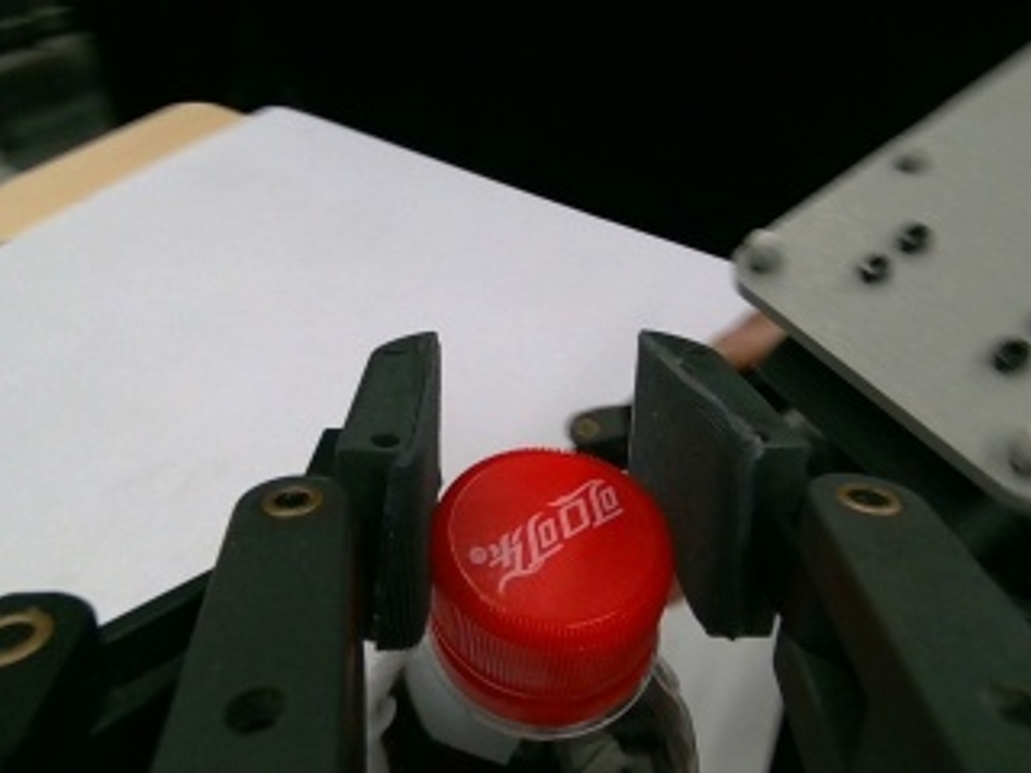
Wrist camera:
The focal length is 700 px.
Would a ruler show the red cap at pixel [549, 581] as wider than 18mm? Yes.
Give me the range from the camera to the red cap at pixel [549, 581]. 86mm.
